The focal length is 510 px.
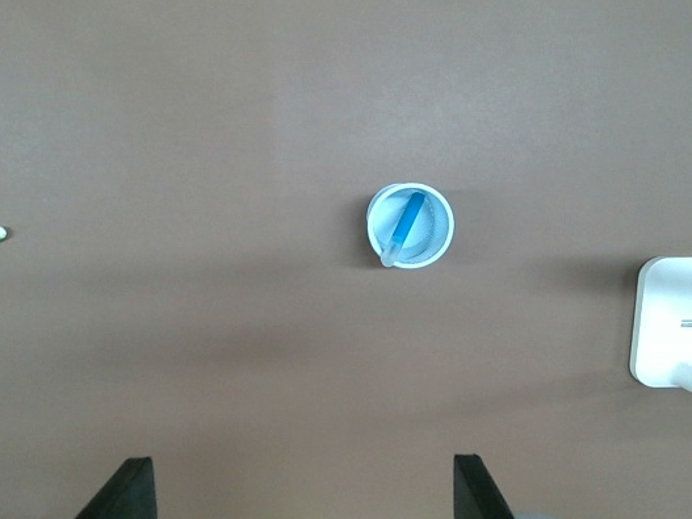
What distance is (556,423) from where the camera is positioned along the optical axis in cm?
66.5

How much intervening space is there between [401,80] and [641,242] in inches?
13.98

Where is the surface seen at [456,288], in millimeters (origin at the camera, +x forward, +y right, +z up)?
(638, 138, -37)

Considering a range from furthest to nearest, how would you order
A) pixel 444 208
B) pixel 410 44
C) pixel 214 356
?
pixel 214 356
pixel 410 44
pixel 444 208

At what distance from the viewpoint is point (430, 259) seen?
0.536 metres

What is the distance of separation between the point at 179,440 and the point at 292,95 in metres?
0.469

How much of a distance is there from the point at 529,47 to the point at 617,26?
102 millimetres

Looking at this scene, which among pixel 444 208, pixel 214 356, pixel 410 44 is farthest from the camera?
pixel 214 356

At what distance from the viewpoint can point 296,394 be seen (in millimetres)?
658

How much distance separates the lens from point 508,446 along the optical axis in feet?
2.197

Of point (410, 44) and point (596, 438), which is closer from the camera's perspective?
point (410, 44)

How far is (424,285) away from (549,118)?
0.246 m

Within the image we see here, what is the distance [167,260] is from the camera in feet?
2.072

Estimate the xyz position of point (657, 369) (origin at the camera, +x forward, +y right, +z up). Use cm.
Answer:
(63.9, 39.4, -14.0)

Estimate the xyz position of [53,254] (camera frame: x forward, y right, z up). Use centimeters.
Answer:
(63.0, -36.8, 0.7)

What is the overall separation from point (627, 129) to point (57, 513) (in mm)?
898

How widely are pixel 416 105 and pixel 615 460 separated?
0.534m

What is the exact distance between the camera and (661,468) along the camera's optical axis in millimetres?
675

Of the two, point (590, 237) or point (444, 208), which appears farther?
point (590, 237)

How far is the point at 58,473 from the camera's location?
675 mm

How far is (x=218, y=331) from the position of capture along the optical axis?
2.118 feet

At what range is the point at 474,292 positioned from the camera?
63.9 cm
